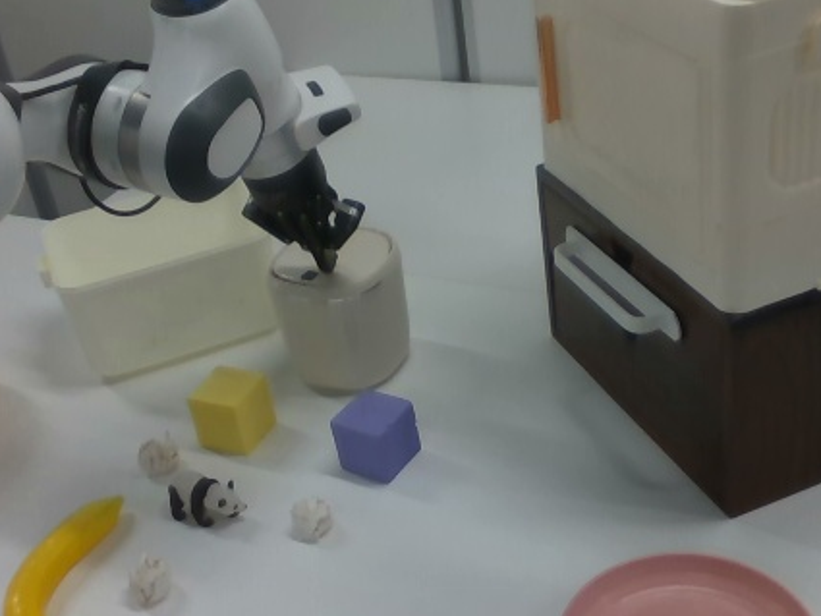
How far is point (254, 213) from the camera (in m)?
1.154
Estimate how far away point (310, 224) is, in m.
1.129
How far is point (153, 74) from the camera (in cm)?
90.9
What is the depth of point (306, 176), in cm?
106.7
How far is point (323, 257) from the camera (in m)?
1.185
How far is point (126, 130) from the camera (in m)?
0.907
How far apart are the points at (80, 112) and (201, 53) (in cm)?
11.0
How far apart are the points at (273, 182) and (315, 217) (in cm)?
8.1
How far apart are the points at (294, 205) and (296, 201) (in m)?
0.005
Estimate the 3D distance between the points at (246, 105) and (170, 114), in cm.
6.5
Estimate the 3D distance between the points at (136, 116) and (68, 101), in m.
0.068
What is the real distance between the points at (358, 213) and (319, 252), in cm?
7.9
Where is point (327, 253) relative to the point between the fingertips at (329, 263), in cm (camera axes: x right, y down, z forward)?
0.0, -0.8, -2.8
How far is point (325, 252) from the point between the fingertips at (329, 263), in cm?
3.1
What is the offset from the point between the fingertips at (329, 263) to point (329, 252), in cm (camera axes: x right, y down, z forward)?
0.3, -1.0, -3.2
